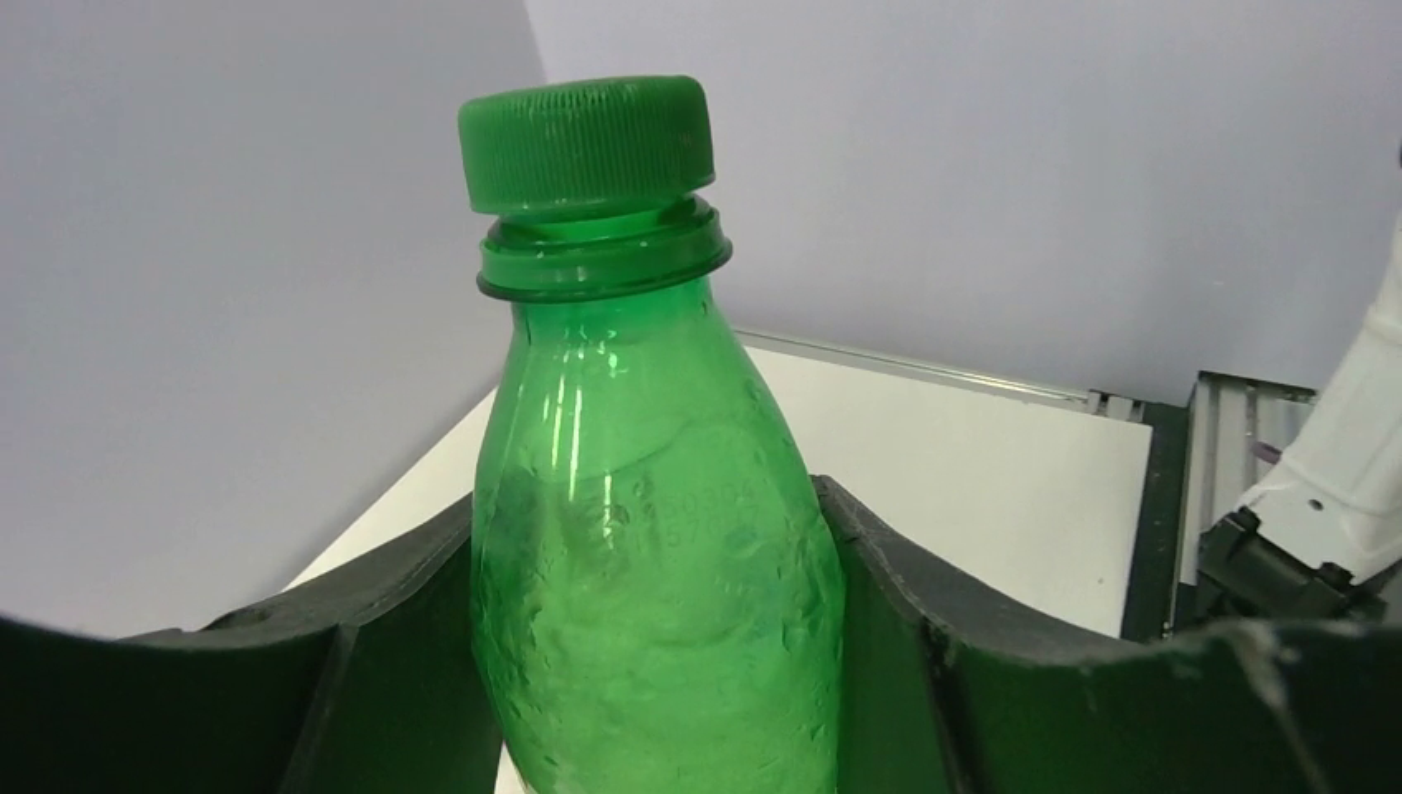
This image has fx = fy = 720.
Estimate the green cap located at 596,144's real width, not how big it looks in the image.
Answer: 1.3cm
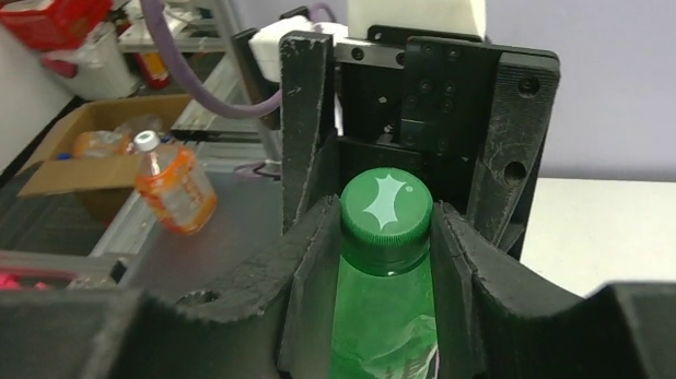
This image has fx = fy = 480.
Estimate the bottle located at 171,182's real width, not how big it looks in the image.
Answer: 10.1cm
